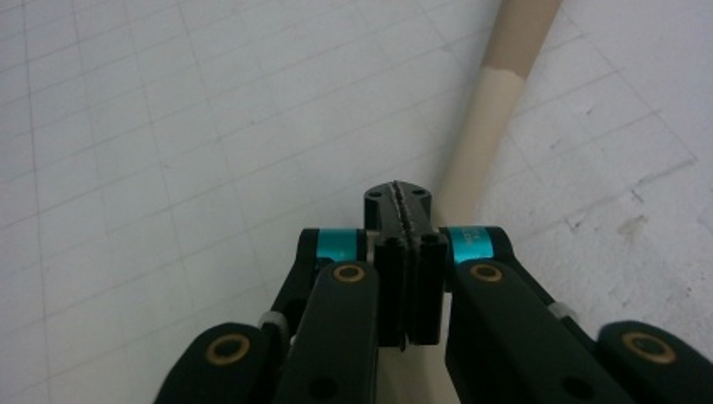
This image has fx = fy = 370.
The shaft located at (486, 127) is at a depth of 12cm.
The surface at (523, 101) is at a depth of 13cm.
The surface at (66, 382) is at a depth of 11cm.
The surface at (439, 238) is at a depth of 7cm.
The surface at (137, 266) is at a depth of 12cm.
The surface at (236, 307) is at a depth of 11cm.
